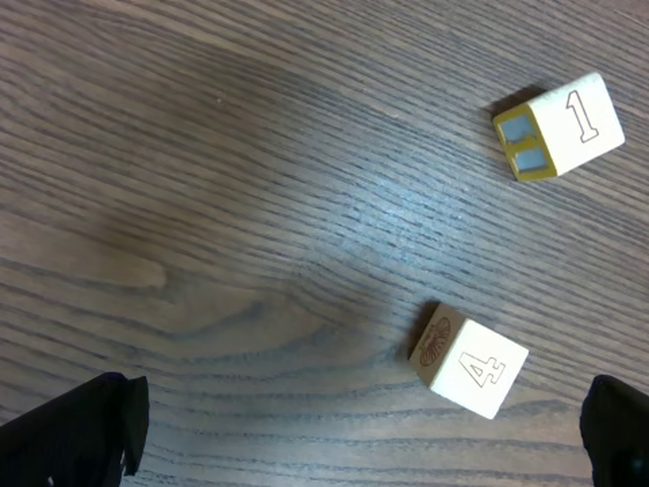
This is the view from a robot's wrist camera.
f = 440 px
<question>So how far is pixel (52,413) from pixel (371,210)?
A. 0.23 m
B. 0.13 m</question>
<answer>B. 0.13 m</answer>
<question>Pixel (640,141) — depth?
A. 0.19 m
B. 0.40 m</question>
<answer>A. 0.19 m</answer>
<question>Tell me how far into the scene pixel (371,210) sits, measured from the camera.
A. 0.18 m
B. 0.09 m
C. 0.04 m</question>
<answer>A. 0.18 m</answer>
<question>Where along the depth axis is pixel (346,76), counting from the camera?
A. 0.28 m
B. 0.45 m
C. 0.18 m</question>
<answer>C. 0.18 m</answer>
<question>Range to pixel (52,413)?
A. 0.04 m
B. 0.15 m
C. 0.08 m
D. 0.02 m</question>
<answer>C. 0.08 m</answer>
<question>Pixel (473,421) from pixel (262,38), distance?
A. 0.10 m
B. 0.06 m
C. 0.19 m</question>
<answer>C. 0.19 m</answer>
